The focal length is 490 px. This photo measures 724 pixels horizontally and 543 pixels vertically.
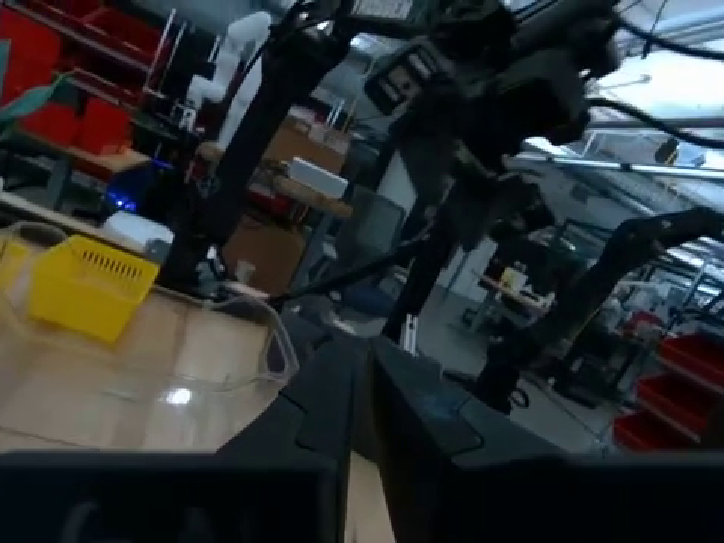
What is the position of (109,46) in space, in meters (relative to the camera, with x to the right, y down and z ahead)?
(-1.810, -1.618, 3.343)

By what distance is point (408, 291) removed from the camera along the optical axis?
847 mm

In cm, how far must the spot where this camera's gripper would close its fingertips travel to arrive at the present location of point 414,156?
29.5

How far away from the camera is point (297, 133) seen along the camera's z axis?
8.688 feet

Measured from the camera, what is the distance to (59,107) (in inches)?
70.97

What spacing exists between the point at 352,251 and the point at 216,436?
2783 millimetres

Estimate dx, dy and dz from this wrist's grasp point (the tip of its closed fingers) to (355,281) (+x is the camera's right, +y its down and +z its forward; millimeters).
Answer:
(-14, -3, 739)

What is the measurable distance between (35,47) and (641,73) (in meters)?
4.07

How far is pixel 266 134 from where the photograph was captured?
677 mm

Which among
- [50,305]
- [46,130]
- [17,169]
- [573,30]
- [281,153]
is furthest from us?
[17,169]

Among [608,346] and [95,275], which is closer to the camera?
[95,275]

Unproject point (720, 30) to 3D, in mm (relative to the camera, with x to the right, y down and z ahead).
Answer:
(2044, -1380, 2977)

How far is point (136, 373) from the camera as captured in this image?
1.639 ft

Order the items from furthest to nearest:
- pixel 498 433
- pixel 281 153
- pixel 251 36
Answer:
pixel 281 153
pixel 251 36
pixel 498 433

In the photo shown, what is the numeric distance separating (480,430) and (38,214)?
0.87m

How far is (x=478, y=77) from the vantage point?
44.0 centimetres

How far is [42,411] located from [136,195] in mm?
2798

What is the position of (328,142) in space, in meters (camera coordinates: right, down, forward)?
(-0.194, -0.715, 2.708)

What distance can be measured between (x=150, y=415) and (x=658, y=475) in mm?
485

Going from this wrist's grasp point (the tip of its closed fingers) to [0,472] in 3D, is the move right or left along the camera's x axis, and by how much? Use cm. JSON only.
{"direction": "left", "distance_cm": 2.6}

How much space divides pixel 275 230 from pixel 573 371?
11.411 ft

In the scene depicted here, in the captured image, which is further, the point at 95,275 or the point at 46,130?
the point at 46,130

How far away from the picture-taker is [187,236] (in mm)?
711

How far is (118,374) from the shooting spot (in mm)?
482

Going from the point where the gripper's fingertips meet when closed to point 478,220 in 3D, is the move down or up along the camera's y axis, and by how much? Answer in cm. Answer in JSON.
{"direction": "up", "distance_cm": 6.2}

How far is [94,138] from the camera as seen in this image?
6.226ft

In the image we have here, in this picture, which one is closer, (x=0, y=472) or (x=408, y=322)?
(x=0, y=472)
